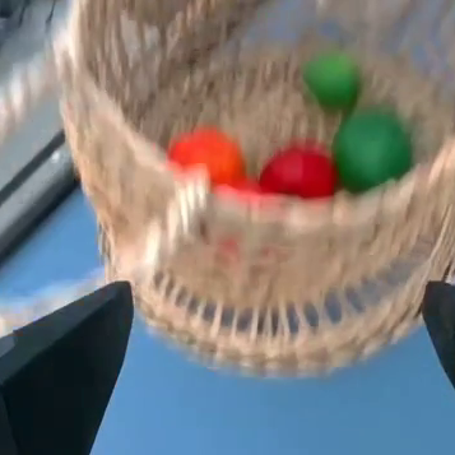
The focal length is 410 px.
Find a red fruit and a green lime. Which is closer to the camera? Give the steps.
Red fruit: pixel (297, 173), depth ≈ 33.5 cm
Green lime: pixel (332, 75), depth ≈ 39.2 cm
Comparison: 33.5 < 39.2
Closer: red fruit
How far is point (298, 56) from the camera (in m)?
0.45
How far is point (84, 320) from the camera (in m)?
0.08
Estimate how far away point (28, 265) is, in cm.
44.9
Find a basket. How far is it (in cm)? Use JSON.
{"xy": [278, 279], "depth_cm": 24.4}
